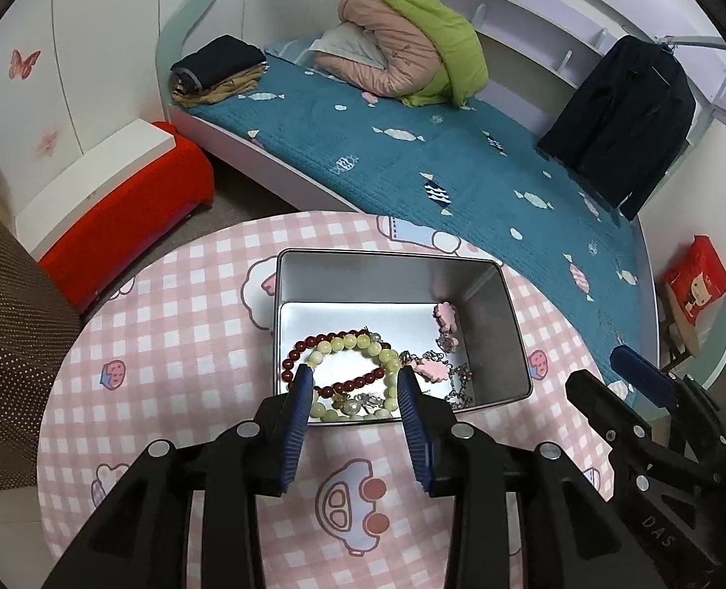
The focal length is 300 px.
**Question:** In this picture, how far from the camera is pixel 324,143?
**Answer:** 75.6 cm

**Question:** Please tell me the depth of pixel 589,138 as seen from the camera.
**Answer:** 88.3 cm

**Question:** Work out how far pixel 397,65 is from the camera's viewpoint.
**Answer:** 86.7 cm

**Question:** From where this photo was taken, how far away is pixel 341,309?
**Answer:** 22.1 cm

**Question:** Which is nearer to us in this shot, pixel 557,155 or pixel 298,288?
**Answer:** pixel 298,288

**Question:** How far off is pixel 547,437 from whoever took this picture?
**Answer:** 20.5 cm

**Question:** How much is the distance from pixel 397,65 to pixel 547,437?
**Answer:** 116.9 cm

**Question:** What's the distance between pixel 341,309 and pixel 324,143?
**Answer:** 69.3 cm

